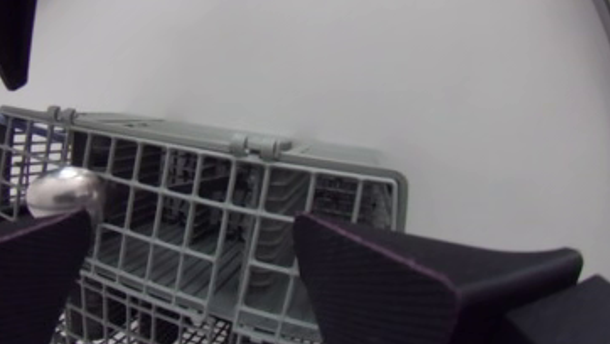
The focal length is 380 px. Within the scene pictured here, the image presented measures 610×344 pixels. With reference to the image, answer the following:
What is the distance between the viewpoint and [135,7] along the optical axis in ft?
0.873

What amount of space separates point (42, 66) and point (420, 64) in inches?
12.99

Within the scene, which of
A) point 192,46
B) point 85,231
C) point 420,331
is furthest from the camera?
point 192,46

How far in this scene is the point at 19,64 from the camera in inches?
5.24

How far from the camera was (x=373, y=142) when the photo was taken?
0.253 metres

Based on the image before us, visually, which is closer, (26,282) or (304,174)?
(26,282)

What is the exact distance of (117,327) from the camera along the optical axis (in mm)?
167

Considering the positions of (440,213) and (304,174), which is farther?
(440,213)

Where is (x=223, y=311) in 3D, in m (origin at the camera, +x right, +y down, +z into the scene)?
(-0.030, 0.057, 0.146)

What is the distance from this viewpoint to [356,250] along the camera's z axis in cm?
7.9

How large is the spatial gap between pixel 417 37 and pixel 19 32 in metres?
0.234

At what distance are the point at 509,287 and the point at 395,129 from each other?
20.8cm

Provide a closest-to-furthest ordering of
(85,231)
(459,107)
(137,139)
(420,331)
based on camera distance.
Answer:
(420,331), (85,231), (137,139), (459,107)

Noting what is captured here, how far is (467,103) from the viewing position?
9.41 inches

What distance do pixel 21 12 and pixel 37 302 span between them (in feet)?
0.437

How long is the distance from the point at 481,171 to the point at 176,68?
0.766 ft

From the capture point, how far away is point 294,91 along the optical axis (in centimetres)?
25.7

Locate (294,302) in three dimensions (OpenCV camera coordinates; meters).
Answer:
(-0.002, 0.051, 0.144)

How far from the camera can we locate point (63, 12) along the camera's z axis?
0.278 m

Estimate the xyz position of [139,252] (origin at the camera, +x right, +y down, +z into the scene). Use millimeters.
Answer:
(-72, 37, 156)

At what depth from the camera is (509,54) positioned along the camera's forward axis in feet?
0.751

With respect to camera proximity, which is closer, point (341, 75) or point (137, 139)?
point (137, 139)

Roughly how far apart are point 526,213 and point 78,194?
276mm
